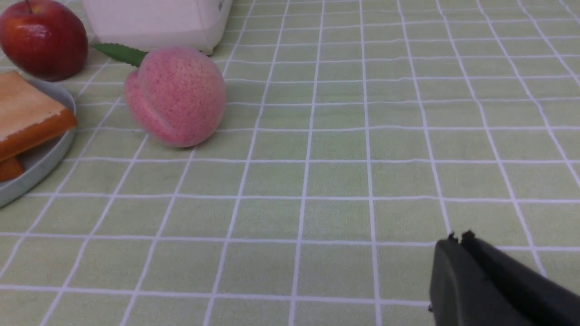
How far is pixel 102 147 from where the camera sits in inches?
13.89

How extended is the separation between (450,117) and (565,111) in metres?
0.092

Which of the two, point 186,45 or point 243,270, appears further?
point 186,45

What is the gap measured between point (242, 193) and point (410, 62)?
0.745ft

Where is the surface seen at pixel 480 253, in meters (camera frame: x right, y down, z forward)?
(0.043, 0.020, 0.098)

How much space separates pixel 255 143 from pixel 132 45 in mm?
193

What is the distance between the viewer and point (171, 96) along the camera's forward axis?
302mm

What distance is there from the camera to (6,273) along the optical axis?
0.877 ft

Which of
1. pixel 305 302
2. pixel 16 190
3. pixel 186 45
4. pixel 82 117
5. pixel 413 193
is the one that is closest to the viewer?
pixel 305 302

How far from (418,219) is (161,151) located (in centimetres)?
21.3

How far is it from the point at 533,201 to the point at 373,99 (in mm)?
156

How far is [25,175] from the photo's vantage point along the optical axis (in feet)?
1.008

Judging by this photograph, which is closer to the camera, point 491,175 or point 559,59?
point 491,175

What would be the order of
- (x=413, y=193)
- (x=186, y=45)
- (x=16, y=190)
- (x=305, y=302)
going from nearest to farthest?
(x=305, y=302) < (x=413, y=193) < (x=16, y=190) < (x=186, y=45)

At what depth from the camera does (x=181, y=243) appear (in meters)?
0.272

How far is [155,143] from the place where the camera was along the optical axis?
0.352m

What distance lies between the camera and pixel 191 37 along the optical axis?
0.420 meters

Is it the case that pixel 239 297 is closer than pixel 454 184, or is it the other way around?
pixel 239 297

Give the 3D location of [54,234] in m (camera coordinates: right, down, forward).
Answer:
(-0.170, 0.045, 0.287)

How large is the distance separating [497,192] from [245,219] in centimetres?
17.2

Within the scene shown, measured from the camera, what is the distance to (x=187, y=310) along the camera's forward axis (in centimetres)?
23.7

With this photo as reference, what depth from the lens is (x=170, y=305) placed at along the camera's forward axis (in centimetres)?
24.1

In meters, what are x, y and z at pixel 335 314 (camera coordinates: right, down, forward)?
(0.020, 0.080, 0.228)
